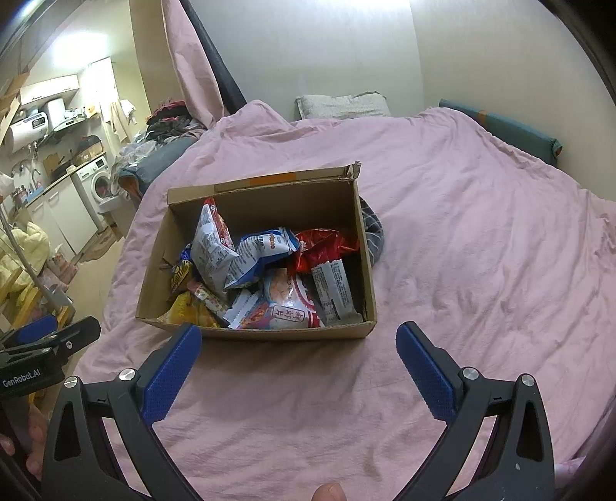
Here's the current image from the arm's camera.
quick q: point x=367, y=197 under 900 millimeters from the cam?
Yes

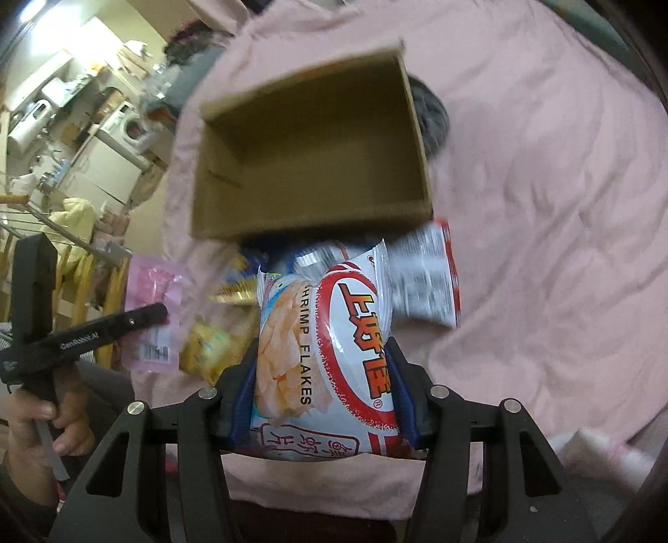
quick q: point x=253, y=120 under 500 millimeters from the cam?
Yes

